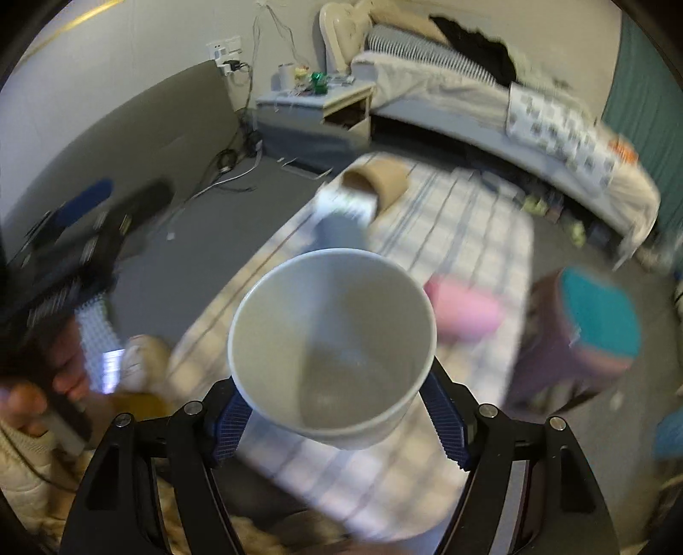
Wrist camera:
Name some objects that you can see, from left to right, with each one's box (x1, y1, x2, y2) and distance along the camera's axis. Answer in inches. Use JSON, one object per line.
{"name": "white nightstand", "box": [256, 81, 374, 140], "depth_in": 45.0}
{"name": "pink cup", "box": [424, 276, 503, 342], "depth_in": 10.6}

